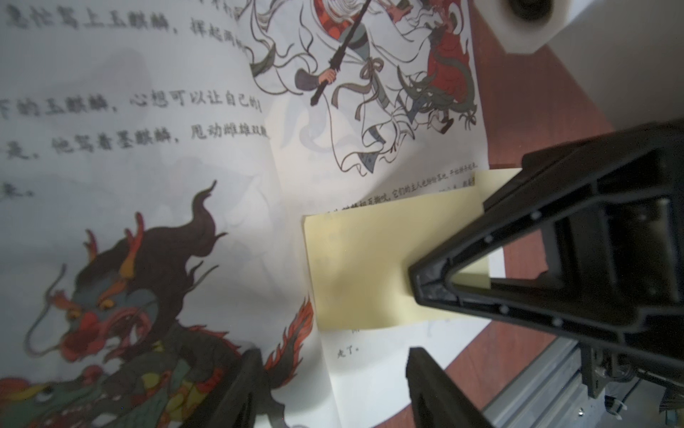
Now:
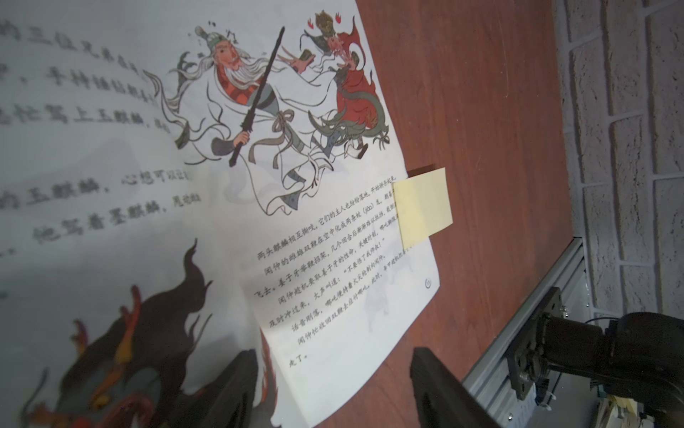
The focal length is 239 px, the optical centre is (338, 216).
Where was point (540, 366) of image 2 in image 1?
[619, 367]
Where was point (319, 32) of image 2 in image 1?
out of view
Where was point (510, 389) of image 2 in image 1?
[581, 383]
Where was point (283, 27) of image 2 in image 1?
out of view
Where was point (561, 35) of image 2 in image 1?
out of view
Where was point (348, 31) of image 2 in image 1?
out of view
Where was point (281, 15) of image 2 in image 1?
out of view
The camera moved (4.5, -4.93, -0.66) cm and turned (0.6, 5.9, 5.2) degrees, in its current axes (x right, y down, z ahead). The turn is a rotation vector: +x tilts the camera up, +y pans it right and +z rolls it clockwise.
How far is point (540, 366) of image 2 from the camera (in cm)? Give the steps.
Match in image 1: (619, 367)
Lens distortion: small, but non-square pixels can throw off triangulation
Depth ≈ 32.8 cm
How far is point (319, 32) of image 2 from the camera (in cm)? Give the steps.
Match in image 1: out of view, so can't triangulate
Depth ≈ 15.3 cm
